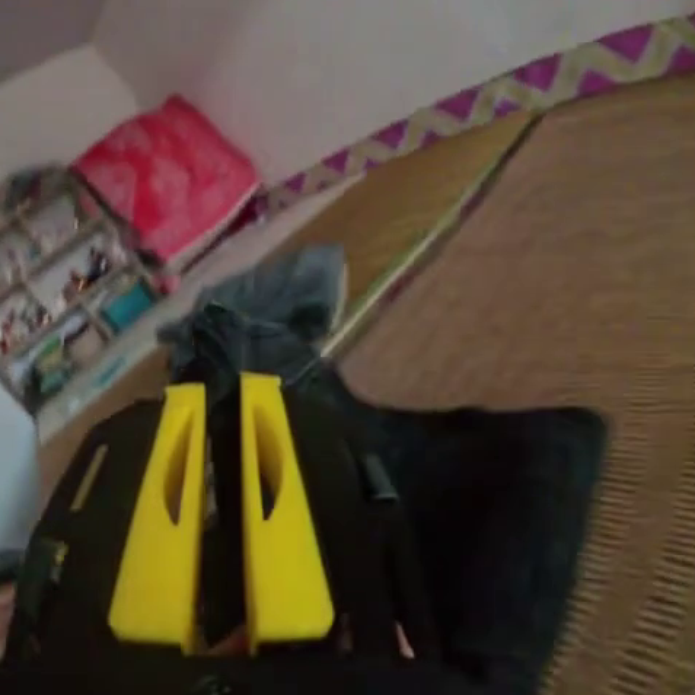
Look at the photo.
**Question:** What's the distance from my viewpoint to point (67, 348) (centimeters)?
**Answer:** It's 257.2 centimeters away.

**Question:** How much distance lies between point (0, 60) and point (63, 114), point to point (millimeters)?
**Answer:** ~732 millimeters

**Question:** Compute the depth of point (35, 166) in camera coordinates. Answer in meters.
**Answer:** Approximately 2.466 meters.

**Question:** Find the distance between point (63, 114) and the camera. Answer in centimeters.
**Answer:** Maybe 261.4 centimeters.

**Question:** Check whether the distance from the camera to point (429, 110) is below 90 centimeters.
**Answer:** no

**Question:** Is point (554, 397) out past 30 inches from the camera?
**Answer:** no

